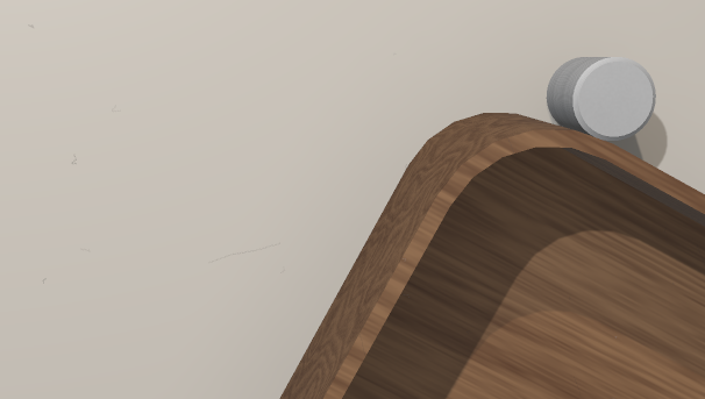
Input: Does the bin at column 574, row 334 appear closer to the camera than the cylinder at column 602, row 97 in this picture? (yes/no)
Output: no
Input: How far away does the point at column 646, row 243 sit from the point where this was shot, in centimetres? Reply in plain English.
Output: Looks like 30.9 centimeters.
Input: How far are the bin at column 574, row 334 and the cylinder at column 602, row 97 from each other, in centimetres? Reply in plain English.
Output: Looks like 8.6 centimeters.
